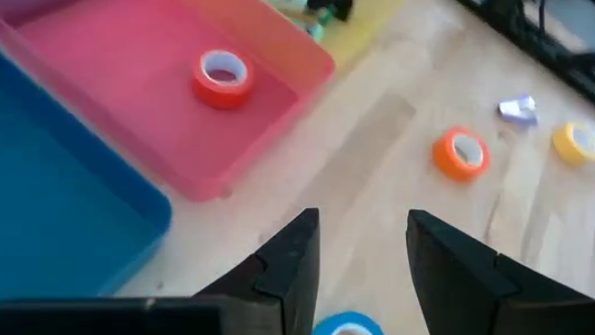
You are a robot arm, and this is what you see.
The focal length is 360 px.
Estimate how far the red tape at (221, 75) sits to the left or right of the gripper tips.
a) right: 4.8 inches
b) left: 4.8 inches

b) left: 4.8 inches

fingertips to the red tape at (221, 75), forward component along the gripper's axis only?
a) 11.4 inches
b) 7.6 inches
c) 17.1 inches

a) 11.4 inches

